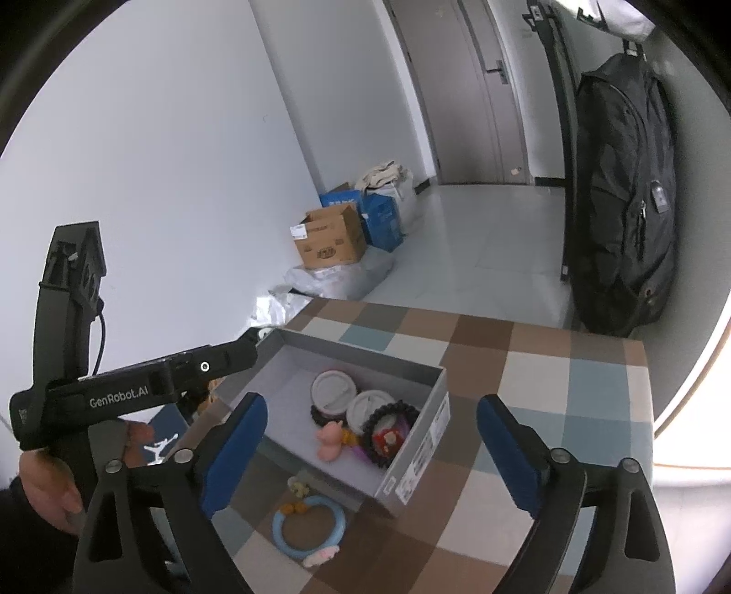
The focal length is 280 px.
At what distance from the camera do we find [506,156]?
1.851m

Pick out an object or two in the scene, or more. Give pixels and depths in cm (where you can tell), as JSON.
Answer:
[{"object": "grey box", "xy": [411, 462], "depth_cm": 15.7}, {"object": "light blue ring bracelet", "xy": [308, 525]}, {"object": "checkered table", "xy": [570, 389], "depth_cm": 19.3}, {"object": "black backpack", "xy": [626, 192]}, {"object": "pink pig charm", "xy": [329, 441], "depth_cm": 20.9}]

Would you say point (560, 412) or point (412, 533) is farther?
point (560, 412)

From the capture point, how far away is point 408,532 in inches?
5.91

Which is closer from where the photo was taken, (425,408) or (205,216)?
(425,408)

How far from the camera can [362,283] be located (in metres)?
1.160

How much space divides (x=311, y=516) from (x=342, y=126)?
175.6cm

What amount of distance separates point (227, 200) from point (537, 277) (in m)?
1.266

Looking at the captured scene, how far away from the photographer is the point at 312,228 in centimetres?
111.0

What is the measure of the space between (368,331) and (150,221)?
912mm

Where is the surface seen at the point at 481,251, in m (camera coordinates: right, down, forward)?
(0.516, -0.317, 1.244)

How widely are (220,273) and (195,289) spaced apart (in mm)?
123

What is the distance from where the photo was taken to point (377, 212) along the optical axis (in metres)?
1.295

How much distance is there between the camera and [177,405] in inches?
32.69

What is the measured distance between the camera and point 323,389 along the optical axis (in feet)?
0.799

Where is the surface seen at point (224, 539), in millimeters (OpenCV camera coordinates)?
(-126, 188, 158)

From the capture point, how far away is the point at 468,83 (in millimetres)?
1571

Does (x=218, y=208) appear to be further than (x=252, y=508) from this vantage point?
Yes
